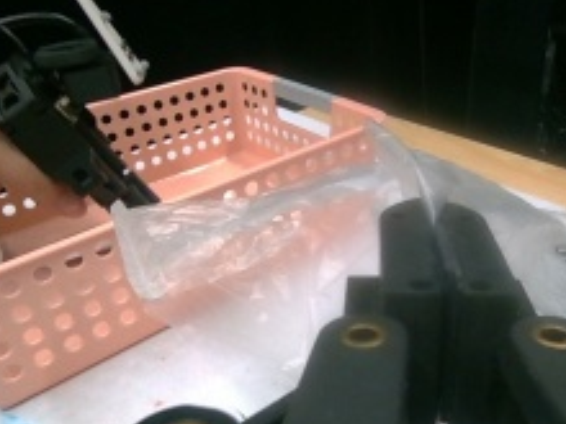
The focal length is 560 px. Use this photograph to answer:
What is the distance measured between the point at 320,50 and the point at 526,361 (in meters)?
1.485

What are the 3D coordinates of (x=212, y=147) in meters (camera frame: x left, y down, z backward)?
(0.063, -0.060, -0.552)

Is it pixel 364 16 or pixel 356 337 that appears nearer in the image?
pixel 356 337

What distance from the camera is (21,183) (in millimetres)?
370

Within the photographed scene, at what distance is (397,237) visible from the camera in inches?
3.78

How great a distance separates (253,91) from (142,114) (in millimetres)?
98

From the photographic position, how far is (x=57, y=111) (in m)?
0.361

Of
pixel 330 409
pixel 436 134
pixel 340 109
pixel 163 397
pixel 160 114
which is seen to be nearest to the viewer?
pixel 330 409

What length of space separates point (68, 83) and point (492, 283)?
1.106 feet

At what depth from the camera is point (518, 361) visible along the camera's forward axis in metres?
0.064

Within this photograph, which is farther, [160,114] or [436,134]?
[436,134]

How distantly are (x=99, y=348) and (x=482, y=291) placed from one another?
0.950 feet

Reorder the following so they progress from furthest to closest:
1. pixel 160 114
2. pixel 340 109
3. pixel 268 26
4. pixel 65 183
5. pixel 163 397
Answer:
pixel 268 26
pixel 160 114
pixel 340 109
pixel 65 183
pixel 163 397

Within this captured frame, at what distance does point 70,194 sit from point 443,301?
1.143ft

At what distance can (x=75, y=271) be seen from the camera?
0.985 ft

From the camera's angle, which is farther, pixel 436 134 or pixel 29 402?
pixel 436 134

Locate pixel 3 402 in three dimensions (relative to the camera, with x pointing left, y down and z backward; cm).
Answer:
(14.0, 9.8, -31.0)

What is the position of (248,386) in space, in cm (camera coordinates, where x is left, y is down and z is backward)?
(1.7, 9.2, -29.8)

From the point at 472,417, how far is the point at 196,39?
1.242 meters

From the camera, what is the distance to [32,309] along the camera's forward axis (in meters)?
0.296

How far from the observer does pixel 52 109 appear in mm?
353

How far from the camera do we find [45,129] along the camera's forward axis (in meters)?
0.354

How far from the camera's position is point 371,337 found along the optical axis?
7.1 cm
